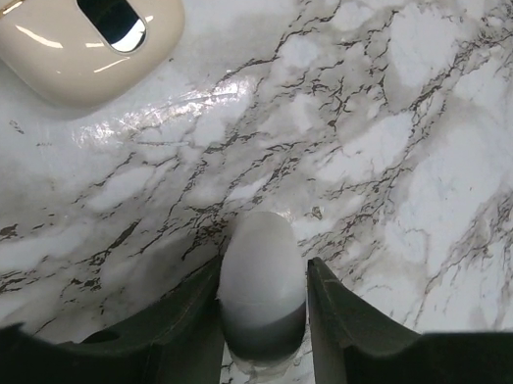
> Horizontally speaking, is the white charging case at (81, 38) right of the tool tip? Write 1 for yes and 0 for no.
0
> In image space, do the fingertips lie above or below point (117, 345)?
above
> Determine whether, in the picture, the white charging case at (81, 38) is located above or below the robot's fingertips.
above
